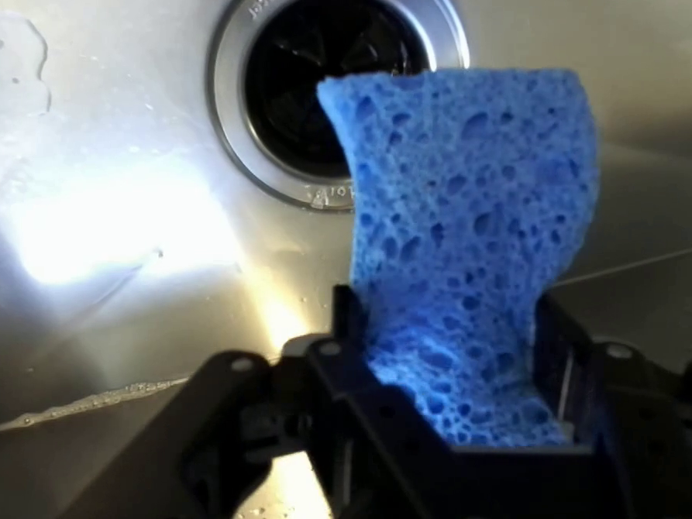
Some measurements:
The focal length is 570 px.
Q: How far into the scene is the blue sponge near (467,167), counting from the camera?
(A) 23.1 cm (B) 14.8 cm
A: (B)
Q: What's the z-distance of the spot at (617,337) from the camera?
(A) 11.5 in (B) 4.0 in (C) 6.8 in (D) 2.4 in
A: (A)
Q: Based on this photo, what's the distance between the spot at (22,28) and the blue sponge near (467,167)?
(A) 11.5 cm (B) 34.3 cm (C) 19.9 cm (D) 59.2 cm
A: (C)
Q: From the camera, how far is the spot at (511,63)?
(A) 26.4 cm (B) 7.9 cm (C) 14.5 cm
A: (A)
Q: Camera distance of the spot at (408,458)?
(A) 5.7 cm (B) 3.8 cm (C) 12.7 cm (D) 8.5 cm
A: (D)
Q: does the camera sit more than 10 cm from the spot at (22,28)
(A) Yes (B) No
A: (A)
